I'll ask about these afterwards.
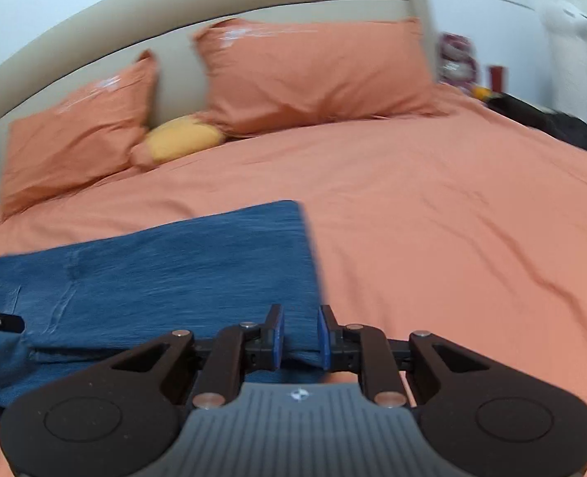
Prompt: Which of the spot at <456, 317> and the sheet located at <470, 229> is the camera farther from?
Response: sheet located at <470, 229>

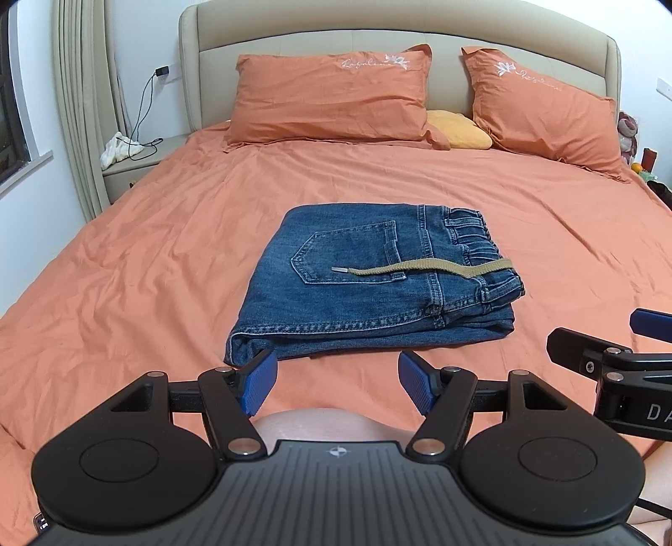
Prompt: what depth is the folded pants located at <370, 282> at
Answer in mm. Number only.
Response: 331

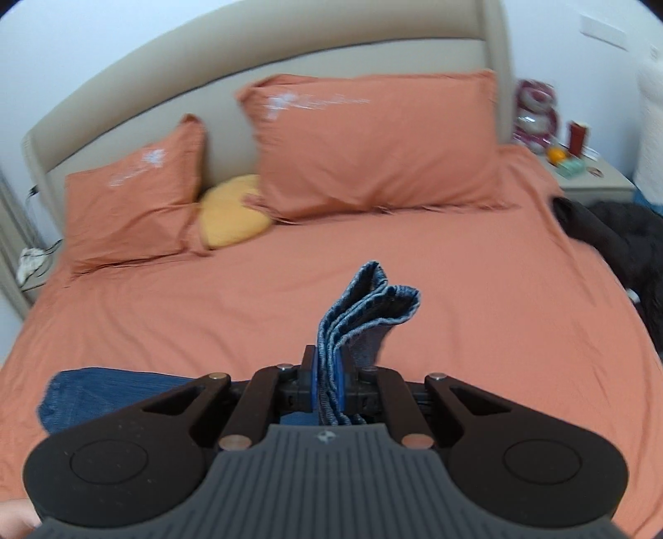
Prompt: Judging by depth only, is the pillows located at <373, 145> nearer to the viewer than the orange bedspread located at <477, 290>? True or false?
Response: False.

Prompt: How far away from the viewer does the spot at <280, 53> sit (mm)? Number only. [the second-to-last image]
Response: 953

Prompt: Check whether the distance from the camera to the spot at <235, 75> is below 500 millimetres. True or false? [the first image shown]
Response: False.

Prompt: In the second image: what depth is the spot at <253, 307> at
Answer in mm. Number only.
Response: 315

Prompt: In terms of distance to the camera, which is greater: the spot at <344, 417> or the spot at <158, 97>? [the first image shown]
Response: spot at <158, 97>

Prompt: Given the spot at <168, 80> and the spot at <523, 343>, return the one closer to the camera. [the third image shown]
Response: spot at <523, 343>

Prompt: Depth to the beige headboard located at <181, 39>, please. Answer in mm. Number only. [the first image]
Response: 763

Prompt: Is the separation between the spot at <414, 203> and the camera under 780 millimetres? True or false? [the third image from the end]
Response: True.

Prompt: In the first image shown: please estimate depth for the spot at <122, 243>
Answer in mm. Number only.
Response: 295

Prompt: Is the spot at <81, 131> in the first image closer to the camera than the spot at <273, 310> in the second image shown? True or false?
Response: False.

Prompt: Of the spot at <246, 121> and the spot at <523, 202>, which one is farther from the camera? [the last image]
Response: spot at <246, 121>

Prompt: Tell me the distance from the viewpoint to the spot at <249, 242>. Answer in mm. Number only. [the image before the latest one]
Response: 484

